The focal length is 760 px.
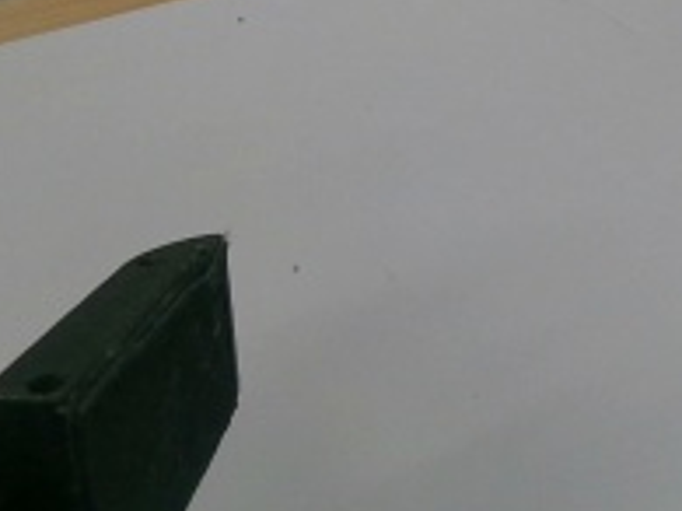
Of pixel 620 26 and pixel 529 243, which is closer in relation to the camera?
pixel 529 243

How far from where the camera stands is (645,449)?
202mm

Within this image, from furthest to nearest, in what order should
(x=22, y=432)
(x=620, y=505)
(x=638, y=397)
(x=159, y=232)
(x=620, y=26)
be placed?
(x=620, y=26), (x=159, y=232), (x=638, y=397), (x=620, y=505), (x=22, y=432)

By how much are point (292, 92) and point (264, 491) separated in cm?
18.6

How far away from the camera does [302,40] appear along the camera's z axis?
0.37 m

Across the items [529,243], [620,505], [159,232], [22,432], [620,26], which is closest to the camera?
[22,432]

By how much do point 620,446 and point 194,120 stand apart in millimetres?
221

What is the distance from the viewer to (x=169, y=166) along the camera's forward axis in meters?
0.32

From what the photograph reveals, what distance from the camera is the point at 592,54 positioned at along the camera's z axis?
0.33 m

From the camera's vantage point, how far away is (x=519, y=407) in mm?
218

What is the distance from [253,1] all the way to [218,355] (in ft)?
1.10

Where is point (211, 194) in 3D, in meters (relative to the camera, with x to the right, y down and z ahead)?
(-0.048, -0.024, 0.300)

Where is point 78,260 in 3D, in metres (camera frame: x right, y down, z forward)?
(-0.092, 0.002, 0.286)

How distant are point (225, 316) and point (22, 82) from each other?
0.32 meters

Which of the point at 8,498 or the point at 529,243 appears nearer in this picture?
the point at 8,498

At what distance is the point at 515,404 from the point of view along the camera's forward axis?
21.9cm

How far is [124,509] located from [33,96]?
324mm

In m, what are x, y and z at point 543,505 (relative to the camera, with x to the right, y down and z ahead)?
(0.054, 0.066, 0.197)

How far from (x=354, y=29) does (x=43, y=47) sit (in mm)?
153

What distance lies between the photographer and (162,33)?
0.39m

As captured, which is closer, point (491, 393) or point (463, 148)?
point (491, 393)

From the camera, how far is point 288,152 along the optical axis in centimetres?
31.2

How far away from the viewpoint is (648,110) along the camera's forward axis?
0.30 metres
